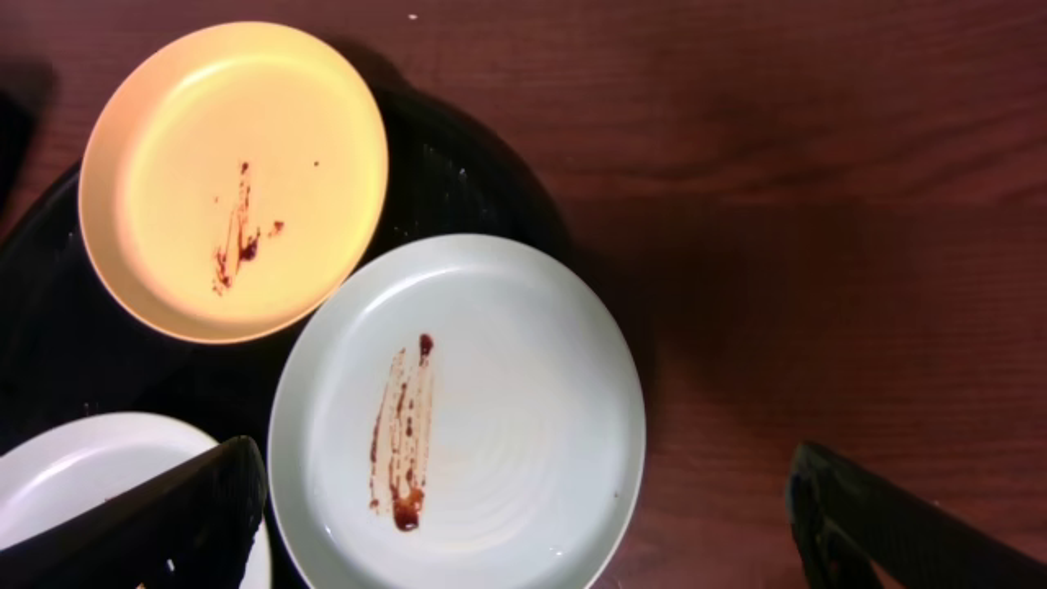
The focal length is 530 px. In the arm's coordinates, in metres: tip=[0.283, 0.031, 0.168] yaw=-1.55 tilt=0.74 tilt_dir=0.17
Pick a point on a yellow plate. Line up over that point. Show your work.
Yellow plate: pixel (234, 177)
Going straight down, the gripper lands at: (565, 468)
Offset right in the image ≈ -0.197 m
Offset up in the image ≈ 0.164 m
Image right, in the arm's axes = (cos(yaw), sin(yaw)) = (cos(-1.55), sin(-1.55)) = (0.021, -1.000)
Image up, in the arm's axes = (-sin(yaw), cos(yaw)) = (1.000, 0.021)
Move = offset right × image right + offset up × image up = -0.197 × (0.021, -1.000) + 0.164 × (1.000, 0.021) = (0.160, 0.200) m
New position = tip + move = (0.283, 0.031) + (0.160, 0.200) = (0.443, 0.231) m
Distance to move = √(0.160² + 0.200²) = 0.256 m
Lined up before moving (within 0.02 m)? 0.256 ≥ 0.02, so no
